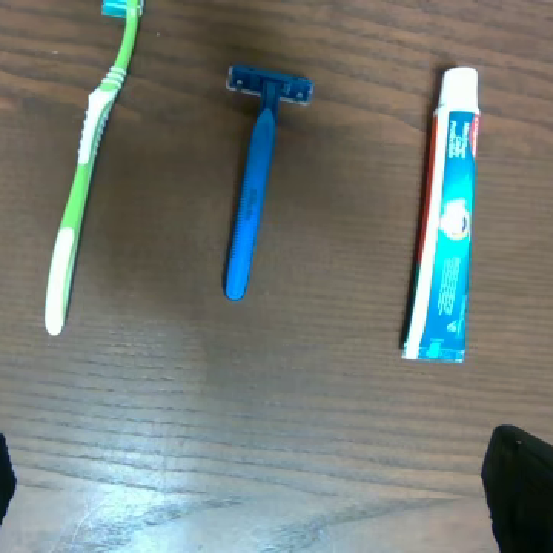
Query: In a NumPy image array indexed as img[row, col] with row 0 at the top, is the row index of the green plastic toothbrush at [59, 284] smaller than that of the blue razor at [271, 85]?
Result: no
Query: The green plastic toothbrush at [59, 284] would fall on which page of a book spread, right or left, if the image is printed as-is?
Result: left
